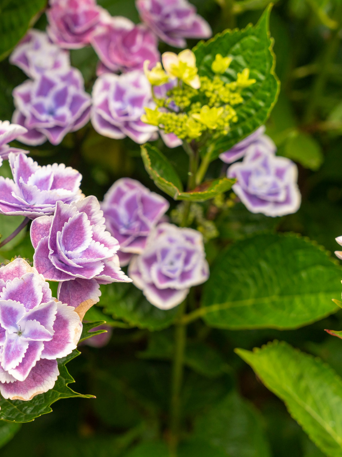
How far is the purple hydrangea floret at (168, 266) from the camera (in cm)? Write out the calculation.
Endpoints: (138, 288), (200, 232)
Physical size ≈ 3.8 cm
Size in pixels = √((200 − 138)² + (288 − 232)²) = 84 px
Focal length ≈ 1490 px
Depth = focal length × physical size ÷ size in pixels = 1490 × 3.8 ÷ 84 = 67.4 cm
